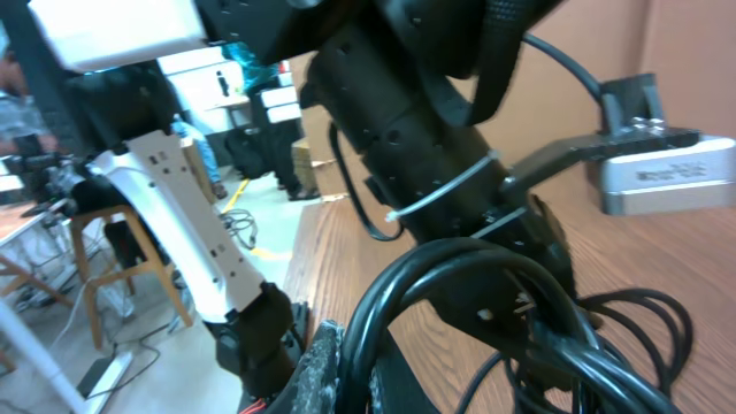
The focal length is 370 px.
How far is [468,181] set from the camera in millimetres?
160

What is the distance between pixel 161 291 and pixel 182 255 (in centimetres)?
222.8

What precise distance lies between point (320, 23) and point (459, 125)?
74 mm

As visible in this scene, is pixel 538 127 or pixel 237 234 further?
pixel 237 234

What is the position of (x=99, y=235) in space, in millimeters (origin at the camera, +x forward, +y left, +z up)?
(1922, 1380, -156)

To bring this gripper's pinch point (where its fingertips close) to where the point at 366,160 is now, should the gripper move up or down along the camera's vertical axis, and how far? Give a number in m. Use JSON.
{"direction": "up", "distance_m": 0.056}

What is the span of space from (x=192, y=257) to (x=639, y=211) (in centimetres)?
35.4

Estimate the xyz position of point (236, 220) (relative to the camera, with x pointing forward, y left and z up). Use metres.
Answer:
(3.076, 1.060, -0.125)

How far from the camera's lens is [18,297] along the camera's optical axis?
7.530 ft

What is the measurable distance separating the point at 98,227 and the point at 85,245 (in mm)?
115

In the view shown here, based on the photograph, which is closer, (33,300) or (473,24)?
(473,24)

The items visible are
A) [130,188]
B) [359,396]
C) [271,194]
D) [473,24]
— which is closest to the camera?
[359,396]

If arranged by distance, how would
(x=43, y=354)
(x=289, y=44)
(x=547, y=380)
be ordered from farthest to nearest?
(x=43, y=354) → (x=547, y=380) → (x=289, y=44)

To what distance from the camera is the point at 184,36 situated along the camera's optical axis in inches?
7.77

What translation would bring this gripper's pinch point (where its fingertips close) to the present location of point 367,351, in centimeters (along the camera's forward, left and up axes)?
(-2.0, -0.1, 0.5)

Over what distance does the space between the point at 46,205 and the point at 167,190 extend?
1.45 metres

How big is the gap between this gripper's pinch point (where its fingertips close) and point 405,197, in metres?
0.09

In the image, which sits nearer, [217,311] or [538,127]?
[217,311]

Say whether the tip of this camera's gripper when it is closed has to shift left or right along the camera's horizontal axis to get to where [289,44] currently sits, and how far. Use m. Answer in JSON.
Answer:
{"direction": "left", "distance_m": 0.032}

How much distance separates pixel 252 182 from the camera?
3.88 meters

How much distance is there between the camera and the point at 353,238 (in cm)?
79.4

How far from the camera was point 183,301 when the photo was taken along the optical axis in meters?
2.12

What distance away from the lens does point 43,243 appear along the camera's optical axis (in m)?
2.56

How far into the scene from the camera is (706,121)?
0.68 metres

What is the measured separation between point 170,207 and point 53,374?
1629 millimetres

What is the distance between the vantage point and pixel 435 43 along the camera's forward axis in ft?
0.44

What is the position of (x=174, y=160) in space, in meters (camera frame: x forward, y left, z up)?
(0.353, 0.181, 0.043)
